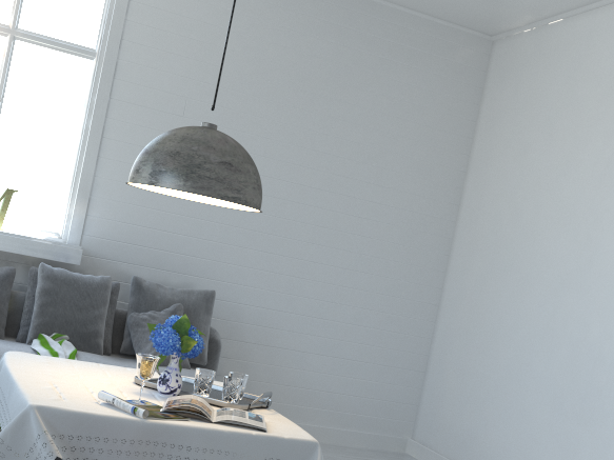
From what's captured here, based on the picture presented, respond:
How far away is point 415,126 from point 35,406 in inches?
205

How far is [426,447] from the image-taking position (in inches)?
302

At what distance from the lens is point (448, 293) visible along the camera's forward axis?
26.0 feet

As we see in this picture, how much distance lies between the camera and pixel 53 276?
6441 millimetres

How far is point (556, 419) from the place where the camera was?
20.1 ft

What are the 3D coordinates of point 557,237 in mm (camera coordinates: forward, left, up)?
(6590, -1787, -52)

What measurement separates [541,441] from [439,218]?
7.90ft

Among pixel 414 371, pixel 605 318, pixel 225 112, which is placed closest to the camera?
pixel 605 318

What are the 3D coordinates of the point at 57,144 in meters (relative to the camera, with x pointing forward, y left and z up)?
(7.06, 1.84, 0.62)

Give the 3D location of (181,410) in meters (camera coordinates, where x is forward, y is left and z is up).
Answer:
(3.66, 0.49, -0.71)

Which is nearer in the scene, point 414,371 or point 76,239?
point 76,239

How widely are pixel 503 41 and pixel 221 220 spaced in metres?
2.84

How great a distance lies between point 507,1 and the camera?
281 inches

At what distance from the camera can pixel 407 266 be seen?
313 inches

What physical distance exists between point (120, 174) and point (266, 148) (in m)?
1.17

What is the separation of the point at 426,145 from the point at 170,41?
228cm

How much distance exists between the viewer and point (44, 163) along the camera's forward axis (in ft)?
23.1

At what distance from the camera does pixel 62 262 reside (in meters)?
7.02

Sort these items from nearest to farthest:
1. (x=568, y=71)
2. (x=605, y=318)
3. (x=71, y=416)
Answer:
1. (x=71, y=416)
2. (x=605, y=318)
3. (x=568, y=71)

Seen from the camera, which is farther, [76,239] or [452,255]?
[452,255]

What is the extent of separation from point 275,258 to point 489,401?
2041 mm

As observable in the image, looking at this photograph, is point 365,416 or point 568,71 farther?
point 365,416

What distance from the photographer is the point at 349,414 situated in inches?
307
